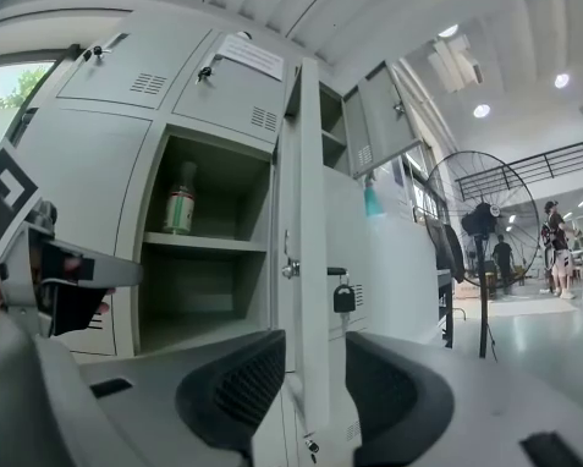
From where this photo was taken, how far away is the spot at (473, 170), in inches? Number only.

142.5

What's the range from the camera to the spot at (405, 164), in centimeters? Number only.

296.8

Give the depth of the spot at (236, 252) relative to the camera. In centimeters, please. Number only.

48.6

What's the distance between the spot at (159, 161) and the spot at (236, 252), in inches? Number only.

11.0

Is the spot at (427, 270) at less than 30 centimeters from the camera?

No.

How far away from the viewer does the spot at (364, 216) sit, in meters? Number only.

0.572

